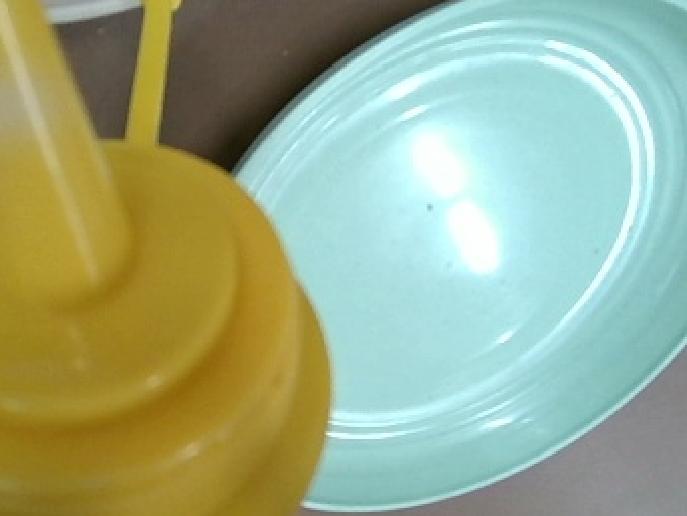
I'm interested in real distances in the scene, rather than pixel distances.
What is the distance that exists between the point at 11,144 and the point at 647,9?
0.622 ft

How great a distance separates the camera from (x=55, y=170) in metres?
0.074

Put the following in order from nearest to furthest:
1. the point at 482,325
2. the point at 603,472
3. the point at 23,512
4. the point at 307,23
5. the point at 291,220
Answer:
the point at 23,512 < the point at 307,23 < the point at 291,220 < the point at 482,325 < the point at 603,472

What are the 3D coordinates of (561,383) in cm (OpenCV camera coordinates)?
(8.5, 5.0, 31.9)

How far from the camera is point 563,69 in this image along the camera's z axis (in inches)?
9.36

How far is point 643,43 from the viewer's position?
0.775 ft

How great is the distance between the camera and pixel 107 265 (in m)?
0.077

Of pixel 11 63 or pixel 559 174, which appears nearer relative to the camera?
pixel 11 63

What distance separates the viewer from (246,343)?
0.263ft

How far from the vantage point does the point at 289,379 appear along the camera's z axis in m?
0.083

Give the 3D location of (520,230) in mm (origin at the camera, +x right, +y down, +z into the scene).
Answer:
(59, -9, 276)

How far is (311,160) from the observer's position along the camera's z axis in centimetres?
21.6

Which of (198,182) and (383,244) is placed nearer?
(198,182)

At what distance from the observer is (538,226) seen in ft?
0.913

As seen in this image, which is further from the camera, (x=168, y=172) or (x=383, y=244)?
(x=383, y=244)

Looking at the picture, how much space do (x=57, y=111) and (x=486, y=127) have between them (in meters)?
0.181

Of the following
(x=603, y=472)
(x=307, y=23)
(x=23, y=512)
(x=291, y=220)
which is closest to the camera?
(x=23, y=512)

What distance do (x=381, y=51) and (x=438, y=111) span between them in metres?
0.046

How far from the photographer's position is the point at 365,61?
0.614 feet

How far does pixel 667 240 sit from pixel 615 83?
72mm

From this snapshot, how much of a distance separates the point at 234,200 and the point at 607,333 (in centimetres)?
25.2

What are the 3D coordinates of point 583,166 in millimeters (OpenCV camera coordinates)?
(76, -29, 268)
